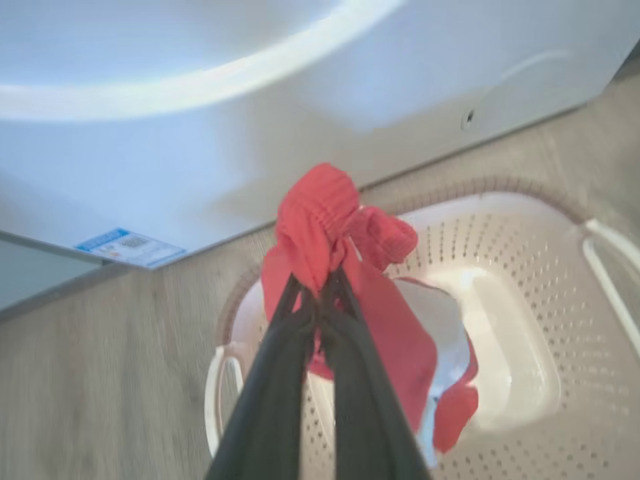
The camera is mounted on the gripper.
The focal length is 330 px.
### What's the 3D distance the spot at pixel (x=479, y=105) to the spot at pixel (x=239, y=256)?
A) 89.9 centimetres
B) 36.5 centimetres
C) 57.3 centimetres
B)

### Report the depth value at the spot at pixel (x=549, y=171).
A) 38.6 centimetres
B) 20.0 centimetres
A)

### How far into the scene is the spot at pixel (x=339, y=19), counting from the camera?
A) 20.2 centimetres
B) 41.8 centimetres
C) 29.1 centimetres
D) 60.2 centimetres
A)

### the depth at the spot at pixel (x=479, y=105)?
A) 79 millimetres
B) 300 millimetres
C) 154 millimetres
B)

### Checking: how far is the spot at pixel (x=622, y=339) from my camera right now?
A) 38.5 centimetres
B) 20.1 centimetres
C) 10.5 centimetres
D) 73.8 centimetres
B)

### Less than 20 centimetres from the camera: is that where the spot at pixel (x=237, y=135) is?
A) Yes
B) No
B)

